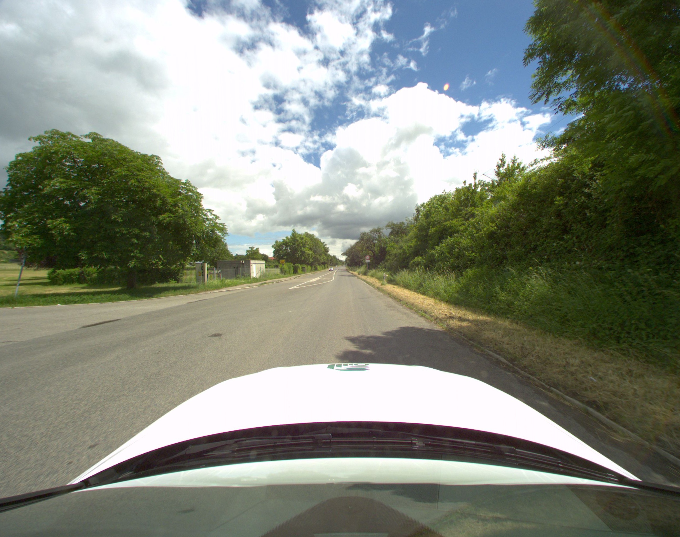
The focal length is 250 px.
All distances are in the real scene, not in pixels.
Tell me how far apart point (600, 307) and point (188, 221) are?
18.6 meters

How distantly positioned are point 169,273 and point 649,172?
38405mm

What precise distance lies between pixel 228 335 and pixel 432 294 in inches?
378

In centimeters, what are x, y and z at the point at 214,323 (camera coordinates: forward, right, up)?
(725, -371, -158)

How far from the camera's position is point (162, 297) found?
1569 centimetres

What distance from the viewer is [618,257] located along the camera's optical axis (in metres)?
5.72

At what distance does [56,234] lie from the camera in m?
13.4

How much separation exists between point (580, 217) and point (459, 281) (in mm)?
4131

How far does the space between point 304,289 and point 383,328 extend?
466 inches

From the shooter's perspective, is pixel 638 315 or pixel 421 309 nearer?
pixel 638 315

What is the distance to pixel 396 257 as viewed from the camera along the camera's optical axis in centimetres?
3066

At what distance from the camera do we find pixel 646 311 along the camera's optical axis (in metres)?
4.20

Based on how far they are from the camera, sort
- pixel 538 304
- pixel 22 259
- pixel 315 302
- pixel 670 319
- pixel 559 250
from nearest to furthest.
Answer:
1. pixel 670 319
2. pixel 538 304
3. pixel 559 250
4. pixel 315 302
5. pixel 22 259

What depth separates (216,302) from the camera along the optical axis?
1253 centimetres

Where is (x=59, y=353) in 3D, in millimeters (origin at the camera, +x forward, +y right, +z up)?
(5003, -5606, -1680)

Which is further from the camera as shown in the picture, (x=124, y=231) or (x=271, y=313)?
(x=124, y=231)

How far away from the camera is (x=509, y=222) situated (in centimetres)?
1075

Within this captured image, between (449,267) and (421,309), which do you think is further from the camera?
(449,267)

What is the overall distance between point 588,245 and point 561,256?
82 cm

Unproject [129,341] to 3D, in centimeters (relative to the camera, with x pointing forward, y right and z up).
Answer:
(570, -483, -165)

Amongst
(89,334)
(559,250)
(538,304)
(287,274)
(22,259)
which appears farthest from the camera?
(287,274)

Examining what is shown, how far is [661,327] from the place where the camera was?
3882mm

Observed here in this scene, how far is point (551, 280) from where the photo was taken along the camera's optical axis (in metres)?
7.08
